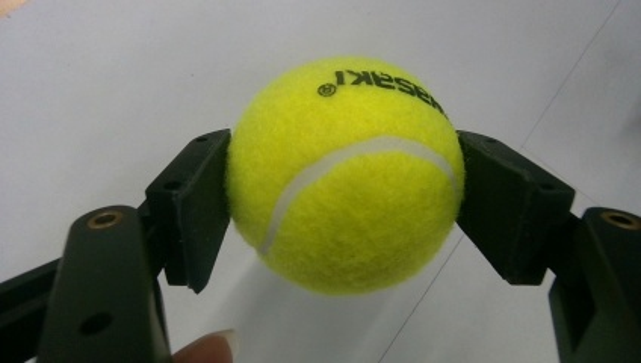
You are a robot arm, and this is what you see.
- Could you check if the yellow tennis ball at pixel (343, 177) is closer to the camera than 10 cm?
[a] Yes
[b] No
- a
- Could you check if the spot at (356, 230) is closer to the camera than 10 cm?
[a] No
[b] Yes
- b
- Could you check if the spot at (437, 82) is closer to the camera than 10 cm?
[a] No
[b] Yes
- a
- Could you check if the spot at (291, 197) is closer to the camera than 8 cm?
[a] No
[b] Yes
- b
- Could you check if the spot at (203, 49) is closer to the camera than 10 cm?
[a] No
[b] Yes
- a
- Could you check if the spot at (74, 46) is closer to the camera than 10 cm?
[a] No
[b] Yes
- a
- how about the spot at (29, 61), is it farther than 9.3 cm from the camera
[a] Yes
[b] No
- a
